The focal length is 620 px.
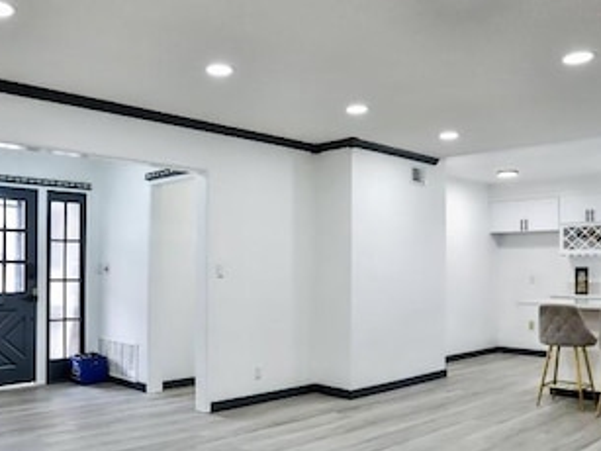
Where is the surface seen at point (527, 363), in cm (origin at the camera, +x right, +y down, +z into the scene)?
(298, 186, 863)

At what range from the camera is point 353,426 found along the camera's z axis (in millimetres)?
4997

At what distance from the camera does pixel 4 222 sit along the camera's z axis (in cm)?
635

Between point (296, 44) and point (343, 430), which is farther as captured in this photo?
point (343, 430)

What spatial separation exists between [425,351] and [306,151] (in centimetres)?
264

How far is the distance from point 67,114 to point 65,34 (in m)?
1.22

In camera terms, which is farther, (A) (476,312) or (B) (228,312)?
(A) (476,312)

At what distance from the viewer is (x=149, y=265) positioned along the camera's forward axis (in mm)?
6462

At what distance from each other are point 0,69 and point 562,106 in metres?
4.08

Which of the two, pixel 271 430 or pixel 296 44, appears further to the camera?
pixel 271 430

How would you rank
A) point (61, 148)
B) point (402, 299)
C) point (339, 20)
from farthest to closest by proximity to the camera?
point (402, 299) > point (61, 148) > point (339, 20)

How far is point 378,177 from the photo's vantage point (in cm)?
657

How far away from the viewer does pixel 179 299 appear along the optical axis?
21.6ft

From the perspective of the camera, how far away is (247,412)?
5.40 metres

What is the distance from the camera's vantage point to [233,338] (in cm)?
560

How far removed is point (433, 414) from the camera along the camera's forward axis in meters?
5.49

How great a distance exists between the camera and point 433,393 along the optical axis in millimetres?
6448

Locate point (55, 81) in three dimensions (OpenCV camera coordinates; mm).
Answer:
(-1645, -965, 4089)

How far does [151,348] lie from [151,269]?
2.71ft

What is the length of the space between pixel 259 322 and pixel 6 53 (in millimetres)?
3285

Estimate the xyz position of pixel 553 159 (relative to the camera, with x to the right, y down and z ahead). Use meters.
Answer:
(2.91, -0.74, 7.83)

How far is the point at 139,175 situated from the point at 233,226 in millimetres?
1663

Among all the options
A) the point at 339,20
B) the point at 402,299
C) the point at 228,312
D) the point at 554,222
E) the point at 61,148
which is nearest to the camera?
the point at 339,20
